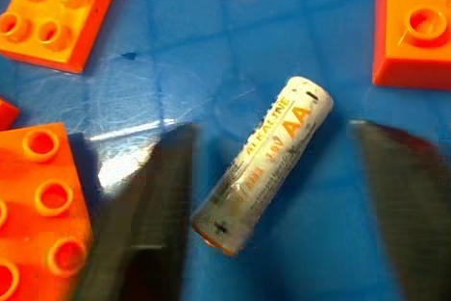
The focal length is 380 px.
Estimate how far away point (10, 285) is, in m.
0.090
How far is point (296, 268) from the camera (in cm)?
10.1
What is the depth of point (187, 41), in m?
0.130
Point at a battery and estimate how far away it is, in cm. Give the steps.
Position in the image: (226, 218)
Edges: (209, 243), (319, 87)
Size in pixels = √((319 - 209)² + (243 - 87)²) = 191 px
Real size ≈ 5.0 cm
Depth = focal length · real size / size in pixels = 380 · 5.0 / 191 = 9.9 cm
